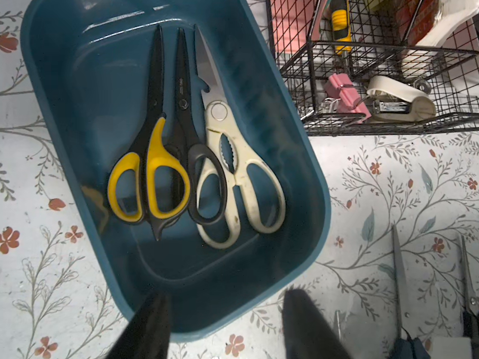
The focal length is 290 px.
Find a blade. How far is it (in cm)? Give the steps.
Pixel: (207, 69)
Opposite edges: (197, 25), (214, 101)
Size in the image = sqrt((214 - 197)^2 + (101 - 25)^2) = 78 px
Real size: about 7.3 cm
Depth = focal length * real size / size in the image = 290 * 7.3 / 78 = 27.1 cm
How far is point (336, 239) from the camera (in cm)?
28.5
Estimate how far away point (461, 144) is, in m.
0.350
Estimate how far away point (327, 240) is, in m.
0.282
